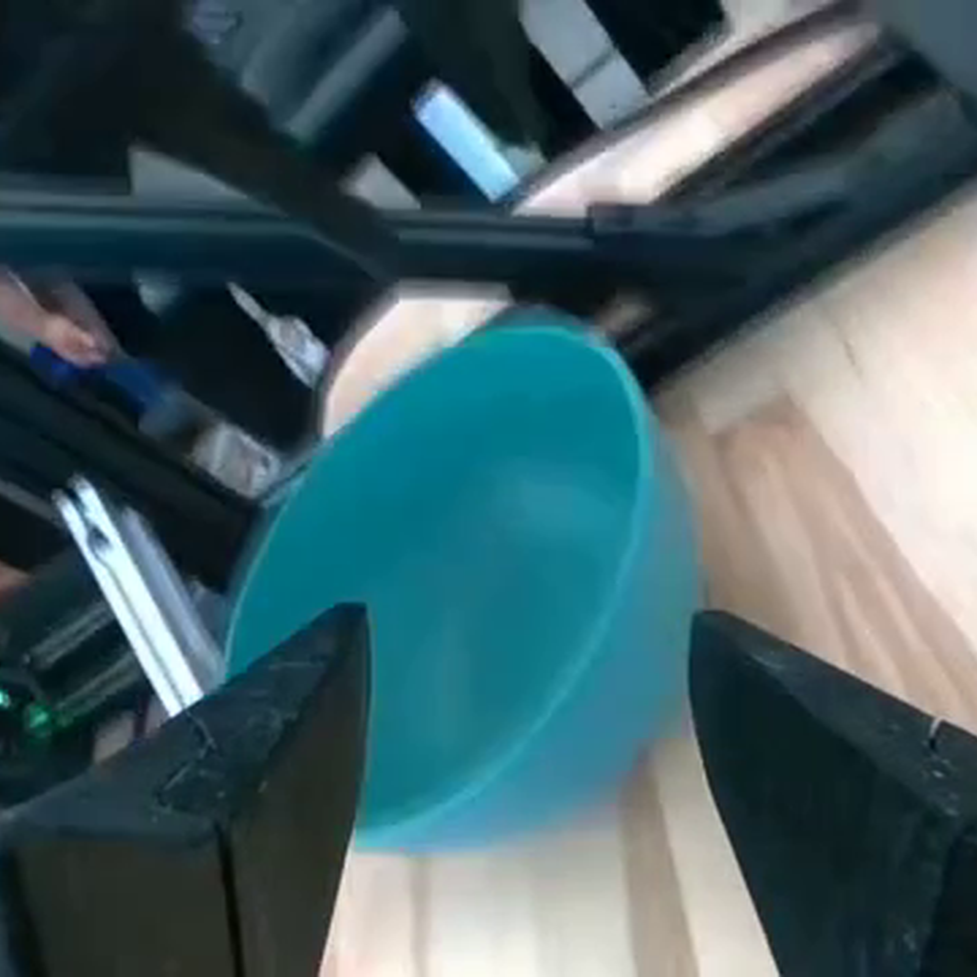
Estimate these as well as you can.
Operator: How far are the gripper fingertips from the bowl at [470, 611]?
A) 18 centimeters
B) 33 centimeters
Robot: A
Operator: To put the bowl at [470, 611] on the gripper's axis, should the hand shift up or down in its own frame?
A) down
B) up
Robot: A
